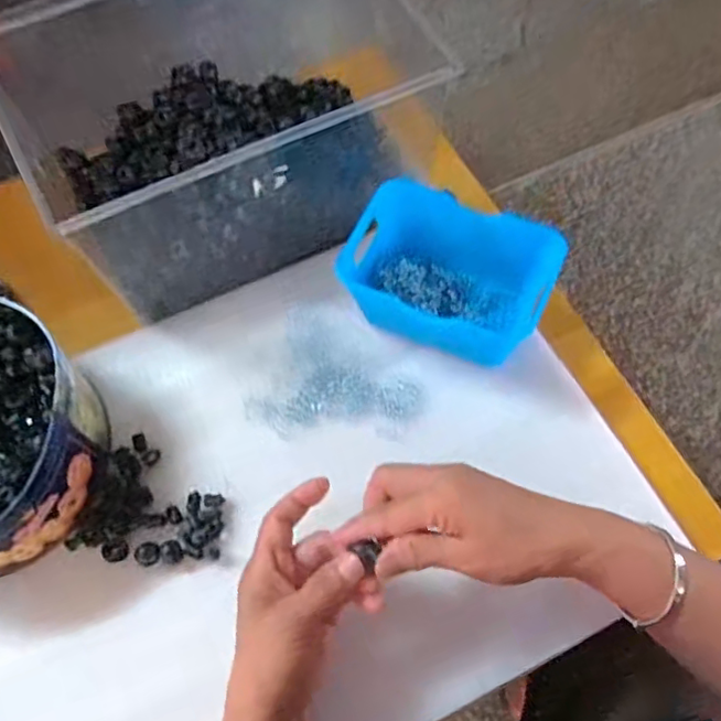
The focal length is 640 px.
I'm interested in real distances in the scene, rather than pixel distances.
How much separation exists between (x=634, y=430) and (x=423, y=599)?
0.23 meters

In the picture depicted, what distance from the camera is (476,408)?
0.50 metres

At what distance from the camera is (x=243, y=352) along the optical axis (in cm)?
53.6

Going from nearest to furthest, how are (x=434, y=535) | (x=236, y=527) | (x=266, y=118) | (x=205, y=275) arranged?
(x=434, y=535), (x=236, y=527), (x=205, y=275), (x=266, y=118)

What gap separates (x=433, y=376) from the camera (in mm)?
511

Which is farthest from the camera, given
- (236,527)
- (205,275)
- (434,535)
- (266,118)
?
(266,118)

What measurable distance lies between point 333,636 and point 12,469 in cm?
26.1

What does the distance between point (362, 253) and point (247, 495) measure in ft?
0.68

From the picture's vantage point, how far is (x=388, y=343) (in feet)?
1.72

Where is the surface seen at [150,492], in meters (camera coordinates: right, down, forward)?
(-0.153, 0.102, 0.474)

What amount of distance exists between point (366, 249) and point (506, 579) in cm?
28.7

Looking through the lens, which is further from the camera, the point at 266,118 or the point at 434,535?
the point at 266,118

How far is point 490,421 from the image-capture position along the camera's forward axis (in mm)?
495

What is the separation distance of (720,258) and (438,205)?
2.718ft

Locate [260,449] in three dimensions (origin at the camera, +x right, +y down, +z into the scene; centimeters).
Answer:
(-7.4, 7.3, 49.0)

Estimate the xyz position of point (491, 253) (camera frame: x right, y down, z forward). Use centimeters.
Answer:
(10.6, -7.9, 53.0)

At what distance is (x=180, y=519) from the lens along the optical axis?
1.515ft

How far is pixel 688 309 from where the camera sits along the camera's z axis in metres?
1.11

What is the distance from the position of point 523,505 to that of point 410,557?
0.07m

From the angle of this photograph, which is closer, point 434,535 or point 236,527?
point 434,535

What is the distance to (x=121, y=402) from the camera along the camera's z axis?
0.51 meters

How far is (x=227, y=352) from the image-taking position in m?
0.54
